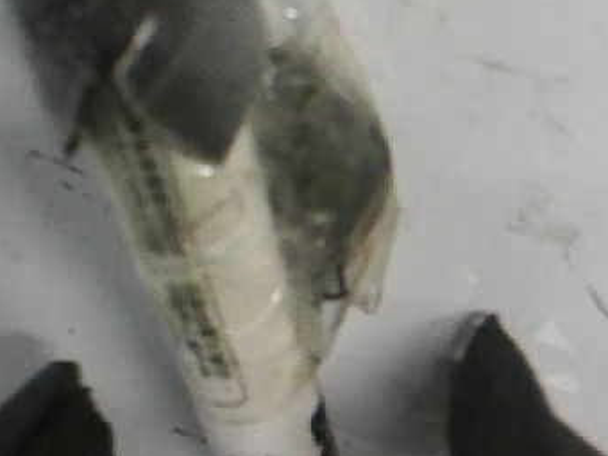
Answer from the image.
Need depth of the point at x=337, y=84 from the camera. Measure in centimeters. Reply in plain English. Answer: It's roughly 9.5 cm from the lens.
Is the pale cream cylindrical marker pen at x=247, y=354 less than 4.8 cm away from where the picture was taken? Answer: no
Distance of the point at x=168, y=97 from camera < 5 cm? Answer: no
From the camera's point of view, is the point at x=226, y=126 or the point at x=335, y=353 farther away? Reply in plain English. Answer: The more distant is the point at x=335, y=353.
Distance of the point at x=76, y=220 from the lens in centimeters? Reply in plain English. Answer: Approximately 11.7 cm.
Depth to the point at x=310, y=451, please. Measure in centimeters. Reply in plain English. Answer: It's roughly 10.5 cm from the lens.
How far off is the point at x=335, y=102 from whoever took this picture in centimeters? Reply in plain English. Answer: Roughly 9.4 cm.
